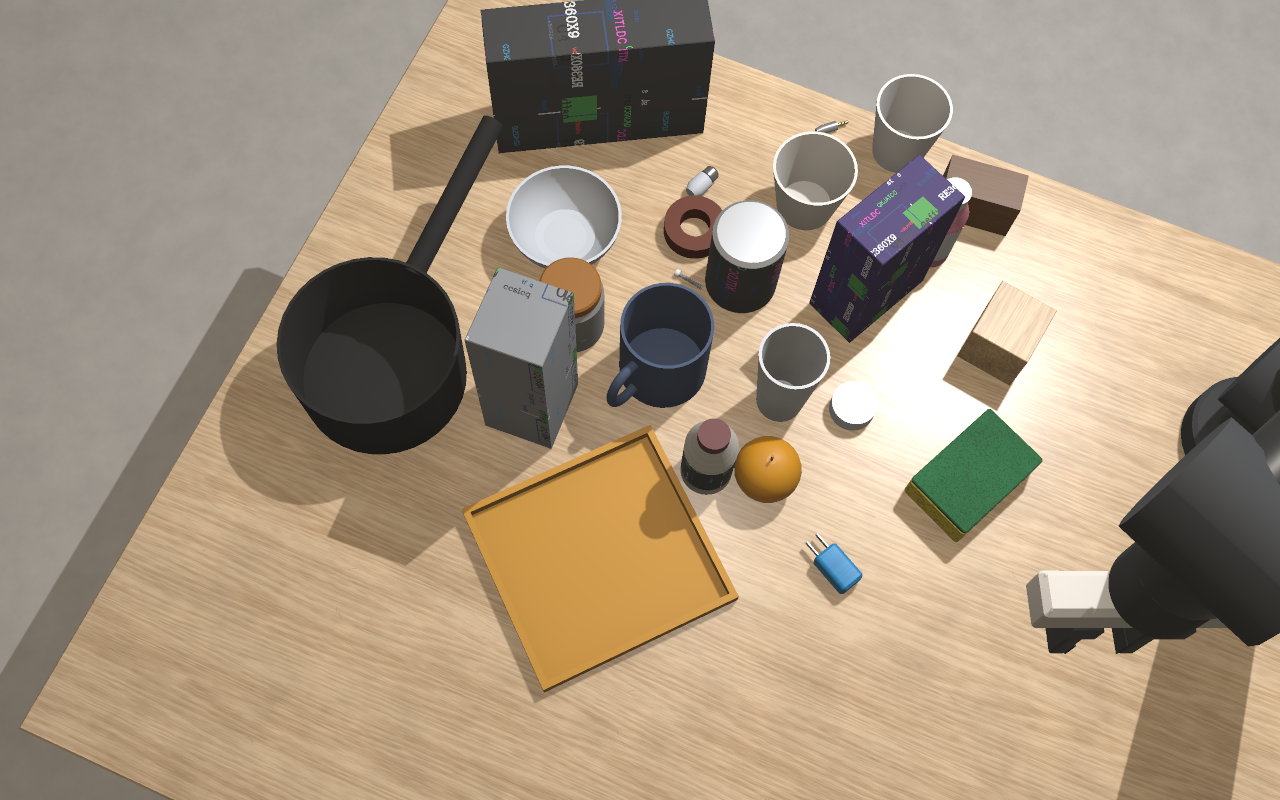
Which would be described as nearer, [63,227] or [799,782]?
[799,782]

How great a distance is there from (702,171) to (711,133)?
59 mm

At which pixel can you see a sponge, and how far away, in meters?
[972, 475], 1.265 meters

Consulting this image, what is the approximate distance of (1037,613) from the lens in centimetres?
90.2

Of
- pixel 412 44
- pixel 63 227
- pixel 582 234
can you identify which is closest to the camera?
pixel 582 234

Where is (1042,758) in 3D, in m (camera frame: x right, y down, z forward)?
(0.367, 0.327, 1.210)

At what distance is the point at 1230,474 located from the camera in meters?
0.746

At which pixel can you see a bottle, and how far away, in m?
(709, 456), 1.212 m

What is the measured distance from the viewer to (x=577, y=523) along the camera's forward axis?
1.275m

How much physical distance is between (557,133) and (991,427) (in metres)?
0.540

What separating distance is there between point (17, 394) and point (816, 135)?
1342mm

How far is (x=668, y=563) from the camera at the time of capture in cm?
126.3

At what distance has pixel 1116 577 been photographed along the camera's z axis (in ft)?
2.883

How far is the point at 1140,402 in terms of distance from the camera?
1.338 metres

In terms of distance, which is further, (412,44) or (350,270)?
(412,44)

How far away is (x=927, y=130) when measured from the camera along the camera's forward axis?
4.636ft

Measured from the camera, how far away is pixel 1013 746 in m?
1.213

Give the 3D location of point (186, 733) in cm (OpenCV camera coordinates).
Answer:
(-41.0, 30.1, 119.9)

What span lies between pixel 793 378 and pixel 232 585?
1.888 feet
